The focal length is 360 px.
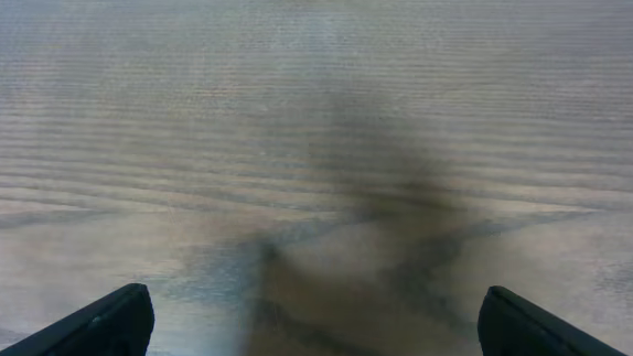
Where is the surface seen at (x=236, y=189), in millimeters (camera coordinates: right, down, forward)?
(-44, 6, 195)

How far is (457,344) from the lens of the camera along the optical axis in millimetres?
159

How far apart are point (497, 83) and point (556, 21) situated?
7.2 centimetres

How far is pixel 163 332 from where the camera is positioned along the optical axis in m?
0.165

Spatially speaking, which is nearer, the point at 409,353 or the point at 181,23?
the point at 409,353

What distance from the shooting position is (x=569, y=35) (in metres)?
0.234

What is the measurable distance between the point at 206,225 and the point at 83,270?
6.5cm

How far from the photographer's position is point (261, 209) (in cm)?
18.9

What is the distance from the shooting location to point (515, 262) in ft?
0.569

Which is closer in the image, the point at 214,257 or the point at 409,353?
the point at 409,353

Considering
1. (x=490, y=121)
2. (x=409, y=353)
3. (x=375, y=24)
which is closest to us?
(x=409, y=353)

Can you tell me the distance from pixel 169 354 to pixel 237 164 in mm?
99

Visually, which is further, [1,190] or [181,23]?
[181,23]

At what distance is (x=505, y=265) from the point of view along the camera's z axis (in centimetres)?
17.3

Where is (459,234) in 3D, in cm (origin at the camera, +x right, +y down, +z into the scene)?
(7.2, 2.8, 18.0)

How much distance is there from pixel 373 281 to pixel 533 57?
0.176 metres

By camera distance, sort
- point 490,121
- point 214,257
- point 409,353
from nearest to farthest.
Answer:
1. point 409,353
2. point 214,257
3. point 490,121

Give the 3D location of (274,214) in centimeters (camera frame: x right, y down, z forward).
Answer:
(-2.2, 1.9, 18.8)

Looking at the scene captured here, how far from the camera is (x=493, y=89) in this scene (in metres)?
0.217

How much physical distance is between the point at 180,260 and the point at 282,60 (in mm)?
138

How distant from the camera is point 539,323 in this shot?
0.071 metres

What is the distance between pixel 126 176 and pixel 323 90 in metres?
0.126

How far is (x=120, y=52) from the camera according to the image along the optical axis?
0.241 m
